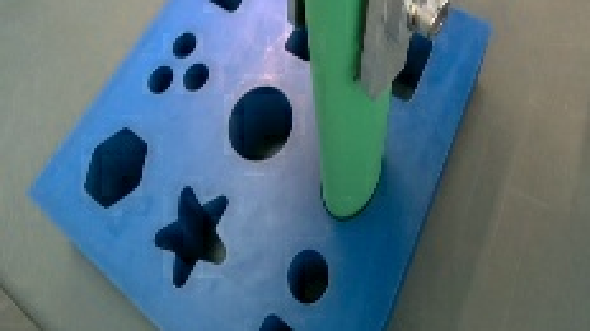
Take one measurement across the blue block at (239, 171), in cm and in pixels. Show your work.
Physical size ≈ 23.3 cm
Edge pixels: (89, 108), (415, 245)
Size in the image = √((415 − 89)² + (245 − 108)²) = 354 px
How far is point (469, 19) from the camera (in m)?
0.273
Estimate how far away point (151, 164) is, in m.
0.258
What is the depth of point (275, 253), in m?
0.224
